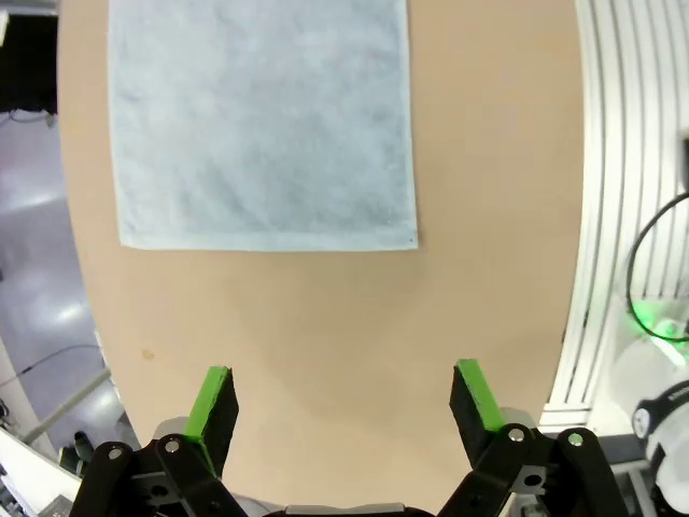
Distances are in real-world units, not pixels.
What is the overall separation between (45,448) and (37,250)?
2.10m

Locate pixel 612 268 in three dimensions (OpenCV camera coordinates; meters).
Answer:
(0.353, 0.004, 0.428)

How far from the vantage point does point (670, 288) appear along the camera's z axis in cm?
40.4

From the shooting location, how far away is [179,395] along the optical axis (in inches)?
19.18

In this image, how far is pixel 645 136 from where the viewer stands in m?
0.36

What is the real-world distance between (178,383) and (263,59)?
1.348 feet

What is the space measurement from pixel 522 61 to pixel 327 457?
0.48 meters

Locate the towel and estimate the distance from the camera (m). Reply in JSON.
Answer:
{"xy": [264, 120], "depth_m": 0.336}

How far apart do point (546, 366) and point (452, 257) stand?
0.15 m

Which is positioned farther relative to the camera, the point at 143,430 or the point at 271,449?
the point at 143,430

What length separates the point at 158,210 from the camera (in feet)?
1.30

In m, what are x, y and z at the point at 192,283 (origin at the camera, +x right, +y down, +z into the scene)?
(-0.168, 0.021, 0.416)

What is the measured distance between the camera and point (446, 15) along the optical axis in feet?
0.88

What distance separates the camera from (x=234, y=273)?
39.6cm

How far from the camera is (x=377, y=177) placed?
0.33 m

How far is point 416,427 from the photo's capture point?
40.5 cm

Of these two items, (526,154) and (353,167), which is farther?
(353,167)
